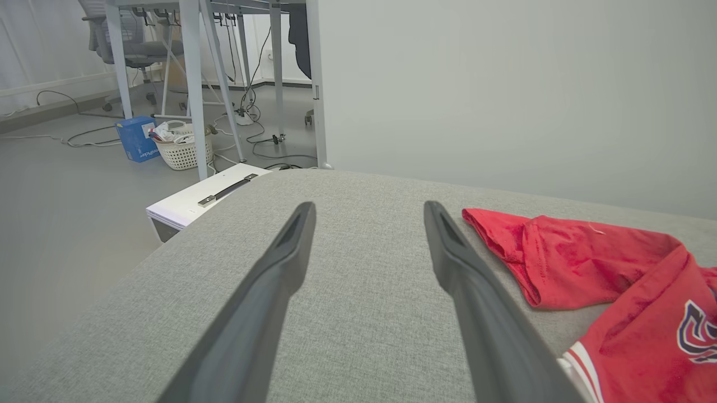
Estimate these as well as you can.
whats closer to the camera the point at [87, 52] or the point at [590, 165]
The point at [590, 165]
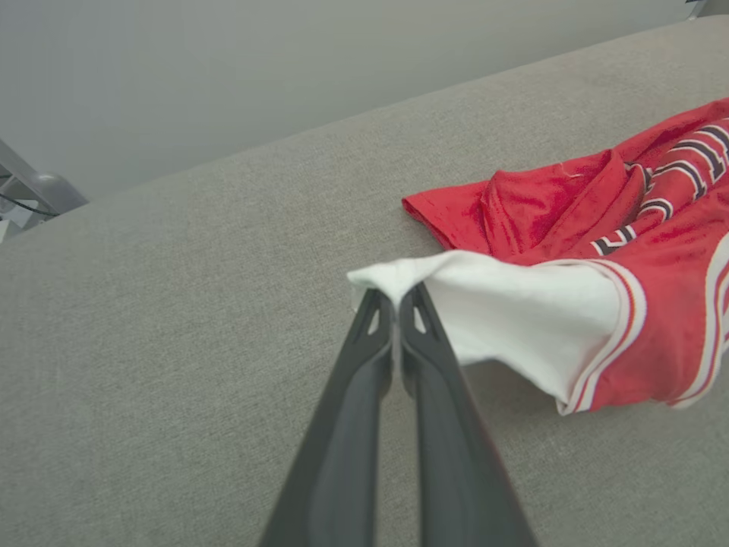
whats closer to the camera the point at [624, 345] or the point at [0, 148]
The point at [624, 345]
